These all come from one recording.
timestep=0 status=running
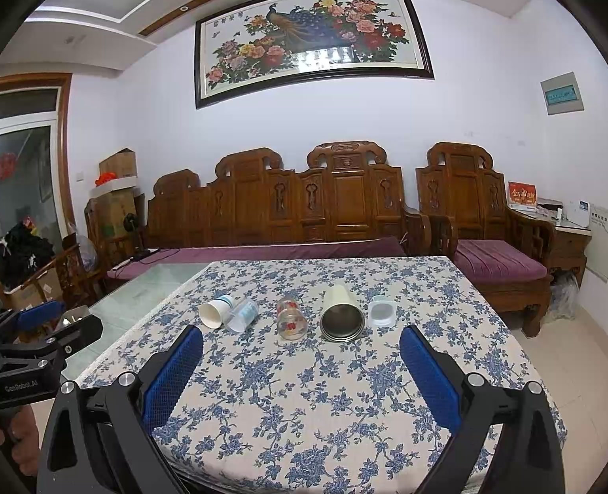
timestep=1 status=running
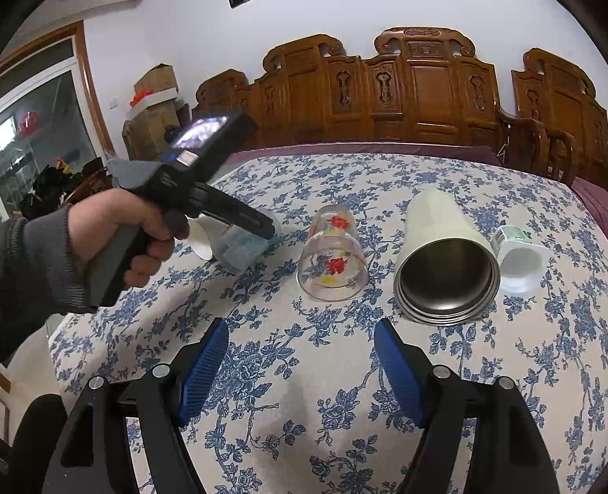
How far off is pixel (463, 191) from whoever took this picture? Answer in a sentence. Pixel (463, 191) has a depth from the camera of 369 mm.
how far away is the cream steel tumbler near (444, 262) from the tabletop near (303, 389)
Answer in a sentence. The estimated distance from the cream steel tumbler near (444, 262) to the tabletop near (303, 389) is 164 mm.
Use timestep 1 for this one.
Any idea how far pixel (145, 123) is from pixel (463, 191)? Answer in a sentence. The real-world distance between pixel (145, 123) and pixel (463, 191) is approximately 2081 mm.
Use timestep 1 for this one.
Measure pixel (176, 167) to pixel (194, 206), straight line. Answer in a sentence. The actual distance between pixel (176, 167) and pixel (194, 206) is close to 34 mm.
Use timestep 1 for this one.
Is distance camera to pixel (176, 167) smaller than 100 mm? nope
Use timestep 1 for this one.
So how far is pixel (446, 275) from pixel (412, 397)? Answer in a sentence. The distance of pixel (446, 275) from pixel (412, 397) is about 164 mm.
